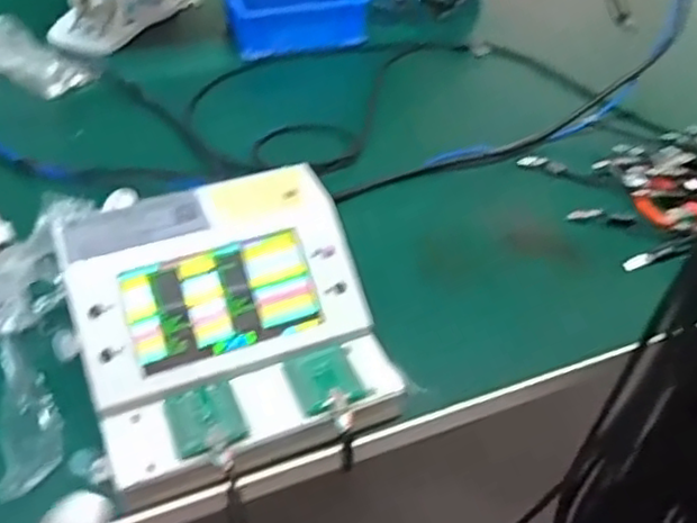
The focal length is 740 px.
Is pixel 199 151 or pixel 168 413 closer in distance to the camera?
pixel 168 413

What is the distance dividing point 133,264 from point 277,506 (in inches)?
30.31

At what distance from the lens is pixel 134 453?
40.3 centimetres

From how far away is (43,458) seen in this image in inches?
16.60

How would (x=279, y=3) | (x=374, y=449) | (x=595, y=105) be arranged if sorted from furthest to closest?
(x=279, y=3) → (x=595, y=105) → (x=374, y=449)

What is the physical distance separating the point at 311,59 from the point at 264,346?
41.6 cm

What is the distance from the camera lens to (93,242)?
1.424 ft

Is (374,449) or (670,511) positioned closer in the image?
(374,449)

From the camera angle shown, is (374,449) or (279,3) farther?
(279,3)

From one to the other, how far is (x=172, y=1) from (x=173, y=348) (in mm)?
553

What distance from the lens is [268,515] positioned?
3.636 feet

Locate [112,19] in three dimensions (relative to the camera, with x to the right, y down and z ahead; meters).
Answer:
(-0.253, -0.260, 0.774)

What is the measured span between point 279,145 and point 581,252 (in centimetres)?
27.1

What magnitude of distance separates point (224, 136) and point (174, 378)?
297 millimetres

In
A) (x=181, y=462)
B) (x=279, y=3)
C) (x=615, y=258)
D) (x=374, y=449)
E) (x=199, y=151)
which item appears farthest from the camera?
(x=279, y=3)

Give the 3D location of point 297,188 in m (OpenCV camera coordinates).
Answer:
(-0.034, -0.048, 0.487)

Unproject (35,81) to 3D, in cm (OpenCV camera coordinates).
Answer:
(-30.2, -17.3, 69.4)

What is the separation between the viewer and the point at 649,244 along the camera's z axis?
0.579 metres

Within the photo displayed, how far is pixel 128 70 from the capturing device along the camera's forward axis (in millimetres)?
743

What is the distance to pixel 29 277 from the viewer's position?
498 mm

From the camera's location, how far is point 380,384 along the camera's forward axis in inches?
17.53

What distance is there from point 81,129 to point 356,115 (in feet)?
0.832

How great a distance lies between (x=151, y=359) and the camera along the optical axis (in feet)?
1.405
